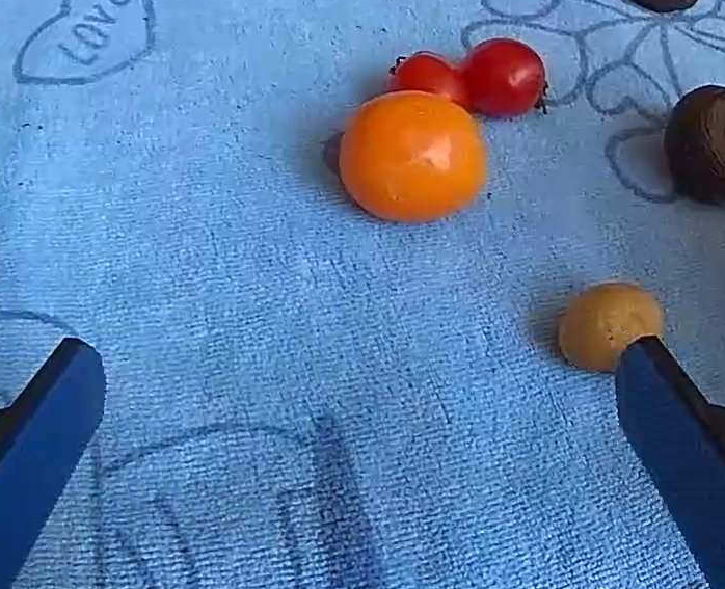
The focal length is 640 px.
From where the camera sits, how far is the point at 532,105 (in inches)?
8.02

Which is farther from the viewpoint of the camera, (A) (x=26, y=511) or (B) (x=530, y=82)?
(B) (x=530, y=82)

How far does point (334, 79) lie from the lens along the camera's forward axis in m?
0.216

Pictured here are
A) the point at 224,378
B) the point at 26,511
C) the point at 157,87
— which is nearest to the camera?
the point at 26,511

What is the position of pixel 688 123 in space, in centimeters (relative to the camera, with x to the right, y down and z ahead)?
(10.8, -5.2, 18.6)

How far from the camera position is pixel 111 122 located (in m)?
0.199

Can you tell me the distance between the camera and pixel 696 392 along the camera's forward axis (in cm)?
9.3

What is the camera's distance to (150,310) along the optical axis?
6.56 inches

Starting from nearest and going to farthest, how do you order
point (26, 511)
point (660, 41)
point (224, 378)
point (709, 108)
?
1. point (26, 511)
2. point (224, 378)
3. point (709, 108)
4. point (660, 41)

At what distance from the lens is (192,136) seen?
19.8 centimetres

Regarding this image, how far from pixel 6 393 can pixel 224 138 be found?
0.105 meters

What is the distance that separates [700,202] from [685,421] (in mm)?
136

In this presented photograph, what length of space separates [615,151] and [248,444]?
0.153 m

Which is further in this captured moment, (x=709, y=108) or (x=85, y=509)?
(x=709, y=108)

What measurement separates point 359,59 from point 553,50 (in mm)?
78

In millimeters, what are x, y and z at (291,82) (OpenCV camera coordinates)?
(-25, -73, 214)

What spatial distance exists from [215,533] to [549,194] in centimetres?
13.9

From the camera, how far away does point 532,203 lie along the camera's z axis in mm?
193

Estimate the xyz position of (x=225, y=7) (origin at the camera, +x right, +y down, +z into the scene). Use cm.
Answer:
(-5.5, -11.2, 23.2)

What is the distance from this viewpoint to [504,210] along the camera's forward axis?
0.627ft

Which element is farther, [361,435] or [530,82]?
[530,82]

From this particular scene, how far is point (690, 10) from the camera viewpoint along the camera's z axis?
0.257 m

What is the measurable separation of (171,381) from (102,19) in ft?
0.516
